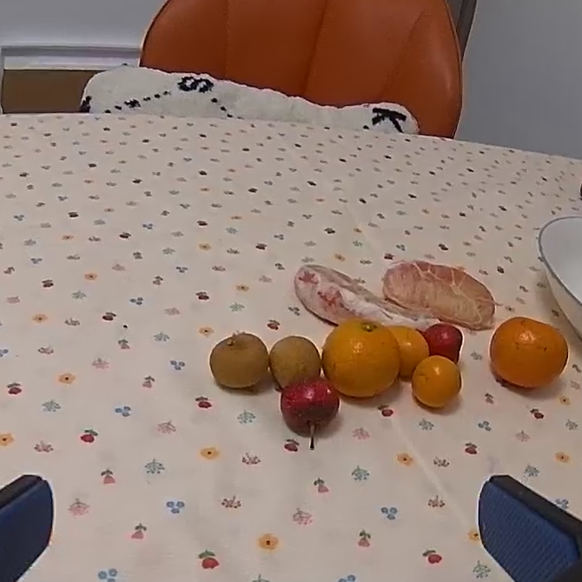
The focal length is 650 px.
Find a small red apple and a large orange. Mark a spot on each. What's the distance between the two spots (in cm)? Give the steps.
Small red apple: pixel (441, 337), depth ≈ 33.3 cm
Large orange: pixel (528, 353), depth ≈ 32.2 cm
Offset in the image plane ≈ 4.7 cm
Depth offset = 33.3 - 32.2 = 1.1 cm
Distance = sqrt(offset in the image plane^2 + depth offset^2) = sqrt(4.7^2 + 1.1^2) = 4.8 cm
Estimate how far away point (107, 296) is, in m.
0.350
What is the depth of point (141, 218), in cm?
42.7
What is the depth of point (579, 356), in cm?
37.5
